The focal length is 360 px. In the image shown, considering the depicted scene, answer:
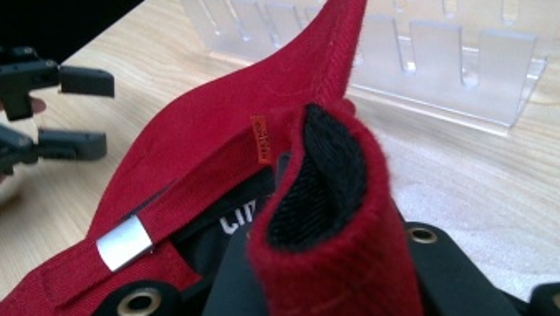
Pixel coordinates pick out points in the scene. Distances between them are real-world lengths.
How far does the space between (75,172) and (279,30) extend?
0.729 feet

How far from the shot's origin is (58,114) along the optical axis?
1.320 feet

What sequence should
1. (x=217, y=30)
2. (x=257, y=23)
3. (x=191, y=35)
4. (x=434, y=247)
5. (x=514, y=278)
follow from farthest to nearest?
(x=191, y=35) → (x=217, y=30) → (x=257, y=23) → (x=514, y=278) → (x=434, y=247)

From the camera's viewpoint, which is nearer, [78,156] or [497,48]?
[497,48]

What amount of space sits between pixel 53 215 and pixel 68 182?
0.03 m

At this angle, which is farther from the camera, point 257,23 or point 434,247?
point 257,23

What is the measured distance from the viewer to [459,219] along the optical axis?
195mm

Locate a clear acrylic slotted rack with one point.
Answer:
(438, 42)

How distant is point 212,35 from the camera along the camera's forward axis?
0.35 metres

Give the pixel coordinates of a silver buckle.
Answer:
[123, 242]

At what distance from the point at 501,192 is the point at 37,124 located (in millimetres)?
447

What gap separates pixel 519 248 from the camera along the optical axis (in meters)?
0.18

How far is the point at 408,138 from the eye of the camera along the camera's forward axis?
0.24 m

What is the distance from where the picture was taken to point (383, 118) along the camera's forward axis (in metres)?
0.26

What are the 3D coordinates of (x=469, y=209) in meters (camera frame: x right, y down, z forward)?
(0.106, 0.029, 0.197)

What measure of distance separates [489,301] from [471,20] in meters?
0.24

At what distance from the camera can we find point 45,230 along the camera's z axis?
0.982 feet

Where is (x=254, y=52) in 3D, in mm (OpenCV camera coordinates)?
(-23, -98, 336)

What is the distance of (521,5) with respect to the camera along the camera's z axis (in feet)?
0.72
